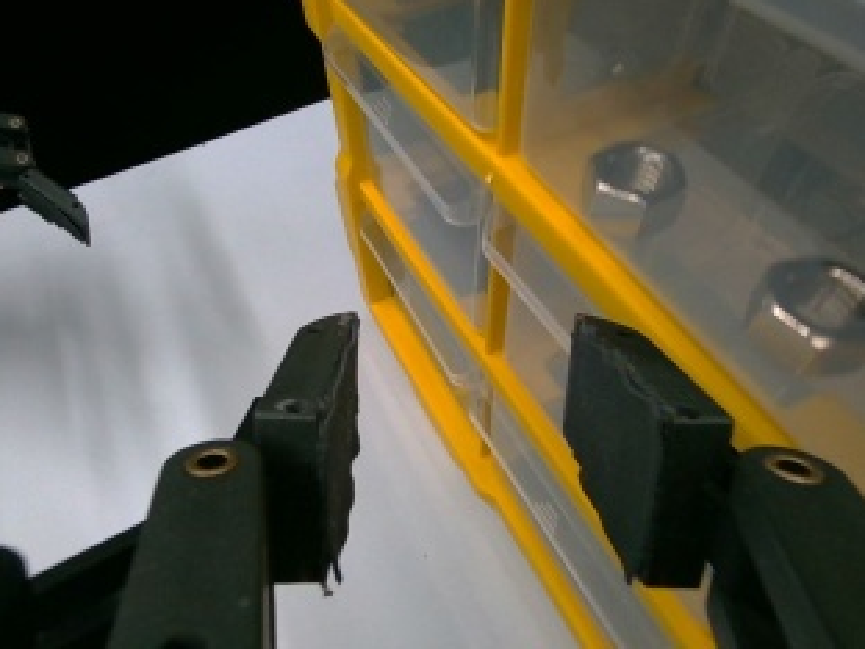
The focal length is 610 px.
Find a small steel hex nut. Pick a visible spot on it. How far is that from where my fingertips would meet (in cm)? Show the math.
Where the fingertips would meet: pixel (452, 351), depth ≈ 11.2 cm
Small steel hex nut: pixel (819, 312), depth ≈ 10.0 cm
Forward = object depth - fingertip depth = 10.0 - 11.2 = -1.2 cm
Right of the fingertips ≈ 6.0 cm
Down from the fingertips ≈ -0.7 cm
Total distance = sqrt(forward^2 + right^2 + down^2) = sqrt((-1.2)^2 + 6.0^2 + (-0.7)^2) = 6.2 cm
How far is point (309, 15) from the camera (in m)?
0.24
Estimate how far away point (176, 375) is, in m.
0.39
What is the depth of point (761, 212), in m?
0.10
